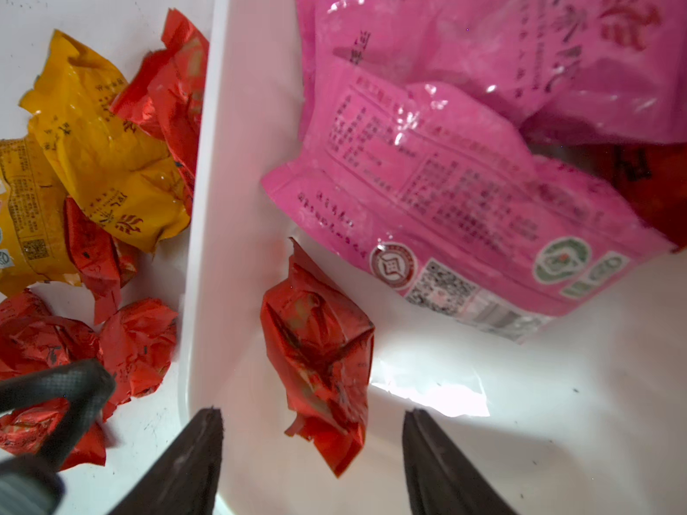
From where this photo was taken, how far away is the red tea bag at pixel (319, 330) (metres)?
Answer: 0.126 metres
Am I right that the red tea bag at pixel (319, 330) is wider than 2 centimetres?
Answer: yes
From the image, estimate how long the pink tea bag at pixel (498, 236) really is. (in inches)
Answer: 4.1 inches
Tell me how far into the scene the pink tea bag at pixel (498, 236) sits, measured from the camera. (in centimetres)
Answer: 8.3 centimetres
